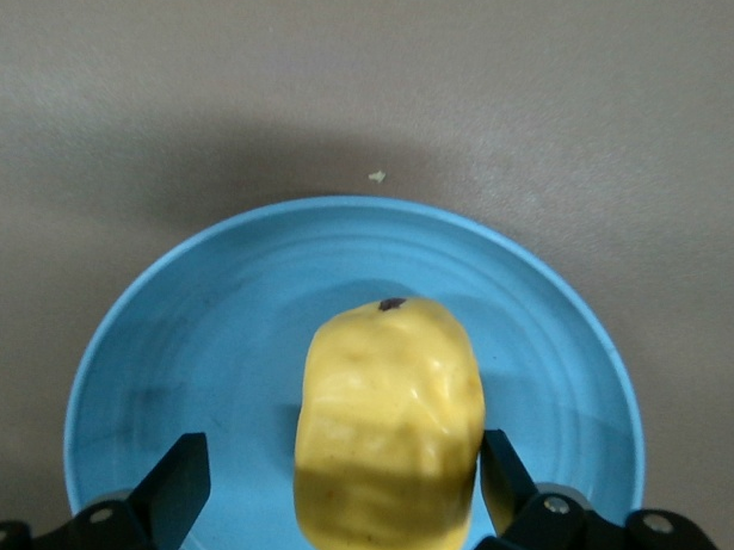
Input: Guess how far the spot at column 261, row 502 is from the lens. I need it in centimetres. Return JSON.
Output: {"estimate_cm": 17.8}
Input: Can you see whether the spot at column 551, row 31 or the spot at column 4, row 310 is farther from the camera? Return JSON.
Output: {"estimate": "spot at column 4, row 310"}
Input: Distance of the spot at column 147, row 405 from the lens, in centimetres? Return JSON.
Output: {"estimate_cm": 16.8}
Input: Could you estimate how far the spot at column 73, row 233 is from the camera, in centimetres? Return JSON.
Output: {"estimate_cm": 16.8}
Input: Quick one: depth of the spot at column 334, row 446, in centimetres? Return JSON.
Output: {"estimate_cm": 13.3}
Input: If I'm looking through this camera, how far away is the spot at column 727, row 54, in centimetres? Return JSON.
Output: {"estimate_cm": 14.5}
